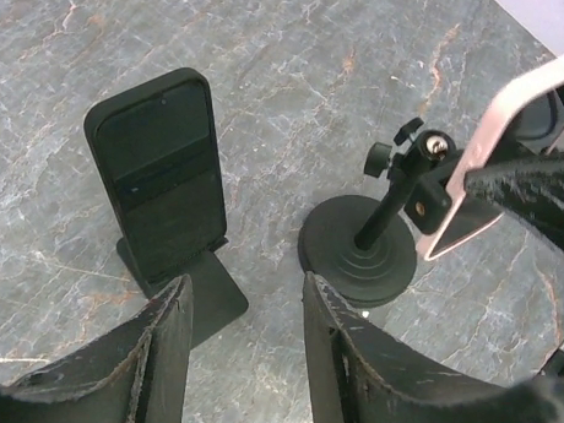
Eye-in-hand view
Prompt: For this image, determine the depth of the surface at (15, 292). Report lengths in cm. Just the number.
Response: 37.8

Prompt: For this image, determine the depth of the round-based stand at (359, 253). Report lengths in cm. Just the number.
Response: 44.9

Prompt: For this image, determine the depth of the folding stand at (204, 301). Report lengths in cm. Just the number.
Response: 40.7

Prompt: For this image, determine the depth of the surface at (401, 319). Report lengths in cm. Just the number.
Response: 45.2

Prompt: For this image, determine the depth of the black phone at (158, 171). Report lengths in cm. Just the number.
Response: 28.7

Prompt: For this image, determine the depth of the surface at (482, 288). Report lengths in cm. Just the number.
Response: 48.8

